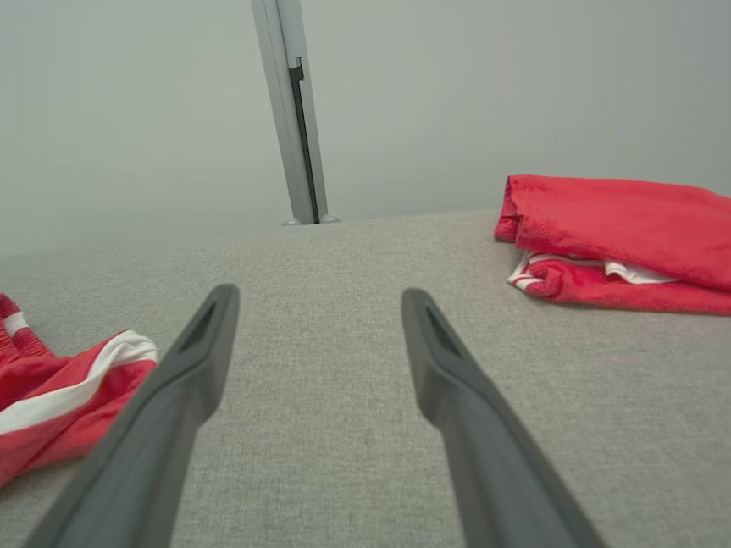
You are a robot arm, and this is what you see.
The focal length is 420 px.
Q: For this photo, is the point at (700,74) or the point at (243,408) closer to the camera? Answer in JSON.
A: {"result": "point at (243,408)"}
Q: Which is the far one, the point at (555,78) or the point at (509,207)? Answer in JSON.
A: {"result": "point at (555,78)"}
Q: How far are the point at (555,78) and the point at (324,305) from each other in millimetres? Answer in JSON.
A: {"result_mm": 526}
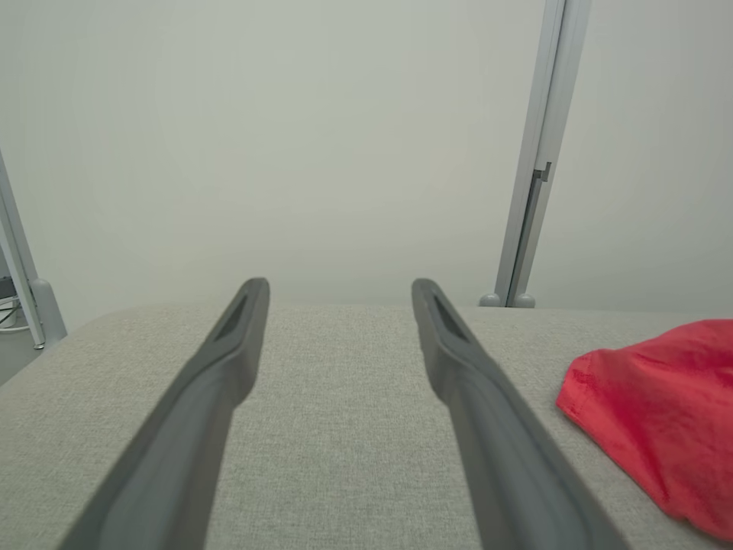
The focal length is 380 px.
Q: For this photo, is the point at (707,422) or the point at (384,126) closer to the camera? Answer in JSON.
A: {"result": "point at (707,422)"}
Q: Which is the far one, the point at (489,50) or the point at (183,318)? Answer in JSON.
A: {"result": "point at (489,50)"}
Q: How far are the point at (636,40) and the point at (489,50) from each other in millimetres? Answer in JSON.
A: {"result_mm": 234}
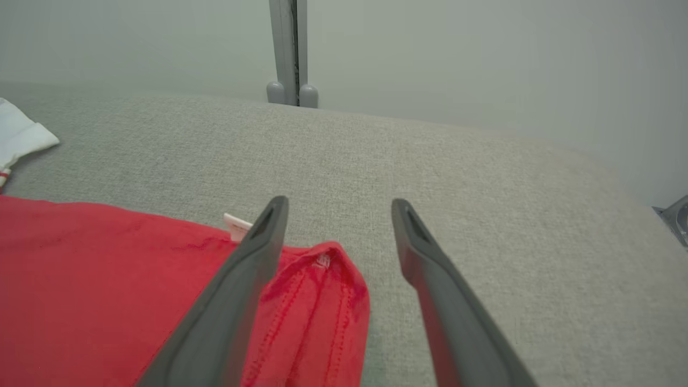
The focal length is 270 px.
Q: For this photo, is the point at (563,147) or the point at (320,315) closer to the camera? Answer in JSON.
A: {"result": "point at (320,315)"}
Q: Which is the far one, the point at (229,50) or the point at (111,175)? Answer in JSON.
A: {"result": "point at (229,50)"}
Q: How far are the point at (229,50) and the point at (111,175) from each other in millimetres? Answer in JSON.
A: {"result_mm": 416}
